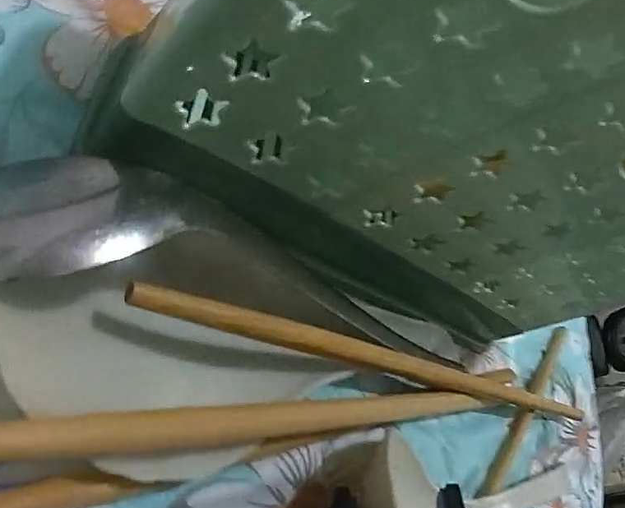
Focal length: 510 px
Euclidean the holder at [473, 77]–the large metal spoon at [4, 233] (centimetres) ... 8.5
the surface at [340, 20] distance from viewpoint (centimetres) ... 7.9
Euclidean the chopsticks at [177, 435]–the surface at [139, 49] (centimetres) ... 8.5
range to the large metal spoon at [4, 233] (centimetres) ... 7.4
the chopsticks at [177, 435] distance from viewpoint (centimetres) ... 7.5
